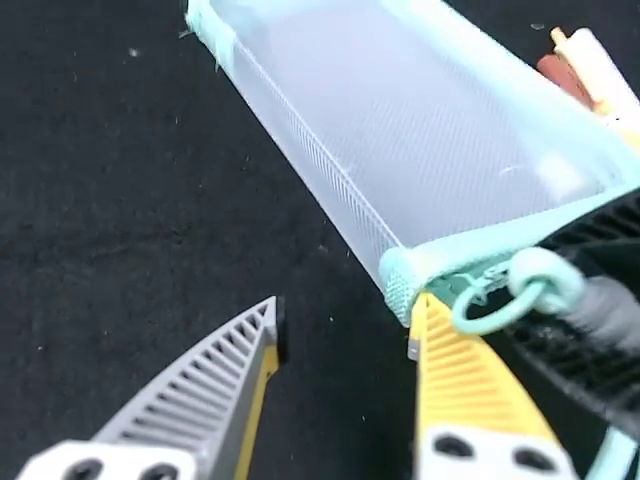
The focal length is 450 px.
depth of pixel <26, 384>
Give it in centimetres. Answer: 17.1 cm
Now find how far pixel <275, 59> is from pixel <508, 70>. Give it in centimetres. Answer: 11.9 cm
Distance of pixel <26, 384> relative to pixel <495, 203>? Give it in centimetres. Answer: 20.1 cm
What distance separates pixel <104, 75> from the camera? Give it in centimetres. Answer: 24.6 cm
How far from the camera would you say pixel <495, 203> is? Give it in centimetres. Answer: 19.7 cm
Compare pixel <271, 32> with pixel <233, 333>: which one is closer to the camera? Answer: pixel <233, 333>
